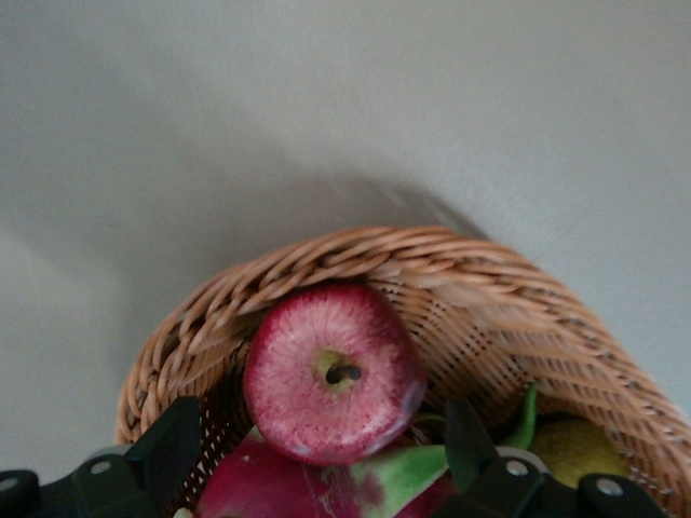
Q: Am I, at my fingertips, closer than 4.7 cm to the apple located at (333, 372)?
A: yes
